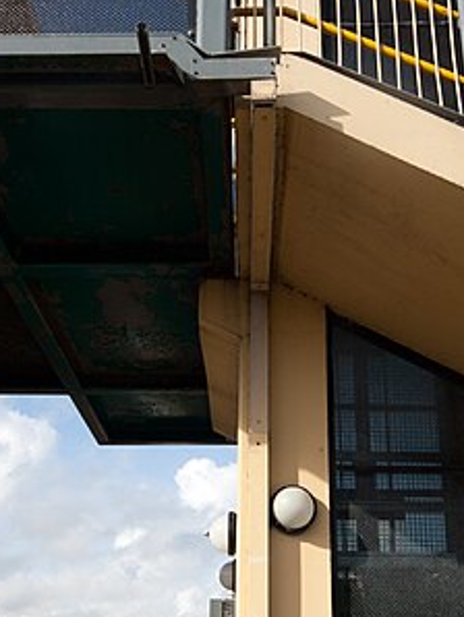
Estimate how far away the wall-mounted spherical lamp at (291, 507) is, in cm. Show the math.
Endpoints: (293, 485), (293, 536)
True size ≈ 27.7 cm
Size in pixels = 536 - 485 = 51 px
Focal length ≈ 790 px
Distance = focal length × true size / size in pixels = 790 × 27.7 / 51 = 429.1 cm
